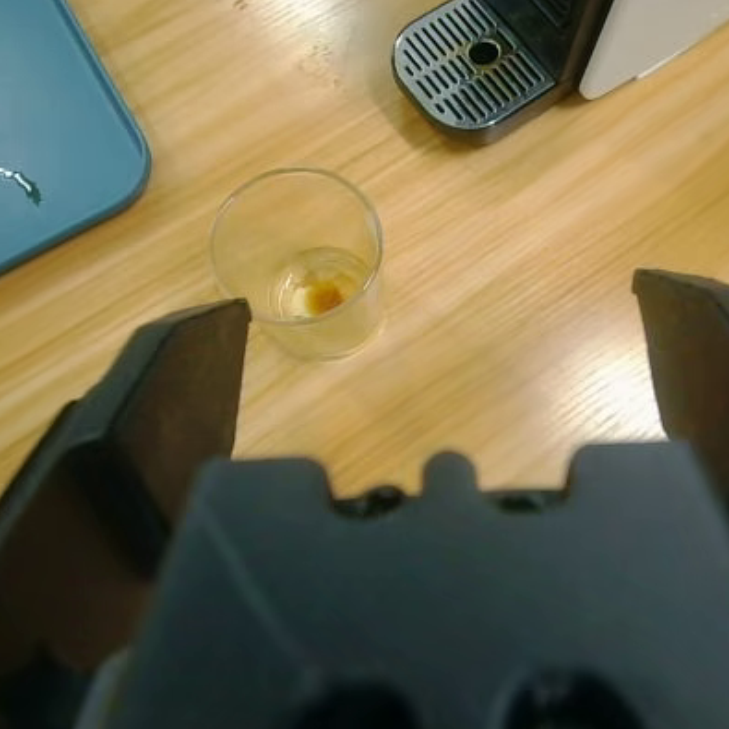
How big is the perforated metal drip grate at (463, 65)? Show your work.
True size ≈ 8.0 cm
Edge pixels: (421, 17), (506, 115)
Size in the image = √((506 − 421)² + (115 − 17)²) = 130 px
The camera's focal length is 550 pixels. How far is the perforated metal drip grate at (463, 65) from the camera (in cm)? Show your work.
Depth = focal length × true size ÷ size in the image = 550 × 8.0 ÷ 130 = 33.8 cm
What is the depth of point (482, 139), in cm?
32.7
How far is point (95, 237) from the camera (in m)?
0.312
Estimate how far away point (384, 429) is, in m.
0.294
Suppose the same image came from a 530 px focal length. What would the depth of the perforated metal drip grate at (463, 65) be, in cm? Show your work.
Depth = focal length × true size ÷ size in the image = 530 × 8.0 ÷ 130 = 32.6 cm
